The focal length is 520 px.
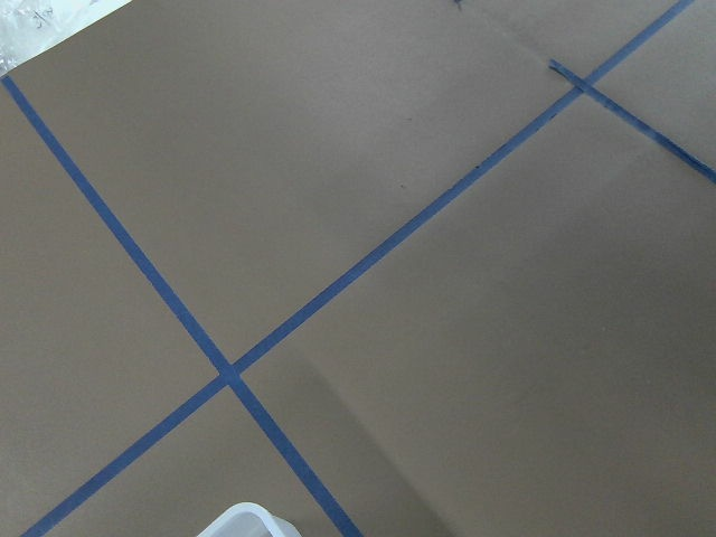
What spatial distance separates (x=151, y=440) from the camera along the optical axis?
1.204 ft

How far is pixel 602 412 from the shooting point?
1.186ft

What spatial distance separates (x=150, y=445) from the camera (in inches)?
14.39

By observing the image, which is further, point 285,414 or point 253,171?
point 253,171

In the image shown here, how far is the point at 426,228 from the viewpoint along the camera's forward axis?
425 millimetres

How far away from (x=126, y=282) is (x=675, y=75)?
517 millimetres

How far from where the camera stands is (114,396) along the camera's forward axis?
0.380 m

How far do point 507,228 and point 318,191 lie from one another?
0.525ft

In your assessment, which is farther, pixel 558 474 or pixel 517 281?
pixel 517 281

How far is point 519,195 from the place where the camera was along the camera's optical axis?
1.424 ft

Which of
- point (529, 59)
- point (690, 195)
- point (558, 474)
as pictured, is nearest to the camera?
point (558, 474)

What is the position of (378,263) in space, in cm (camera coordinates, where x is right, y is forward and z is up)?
(1.6, 41.5, 0.6)

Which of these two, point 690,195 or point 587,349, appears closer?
point 587,349

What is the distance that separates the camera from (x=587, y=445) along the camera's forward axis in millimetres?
353

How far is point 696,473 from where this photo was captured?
34.3 cm

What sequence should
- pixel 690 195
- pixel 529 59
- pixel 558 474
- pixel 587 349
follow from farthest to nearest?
pixel 529 59
pixel 690 195
pixel 587 349
pixel 558 474

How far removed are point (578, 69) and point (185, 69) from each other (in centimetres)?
37.5

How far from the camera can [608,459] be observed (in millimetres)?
349

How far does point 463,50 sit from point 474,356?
300 millimetres

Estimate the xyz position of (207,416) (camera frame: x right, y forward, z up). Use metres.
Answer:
(-0.108, 0.372, -0.104)

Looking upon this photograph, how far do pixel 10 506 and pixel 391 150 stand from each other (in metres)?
0.391

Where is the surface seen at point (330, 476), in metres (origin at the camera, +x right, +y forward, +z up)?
(-0.019, 0.352, -0.138)

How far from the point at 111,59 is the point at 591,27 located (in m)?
0.473
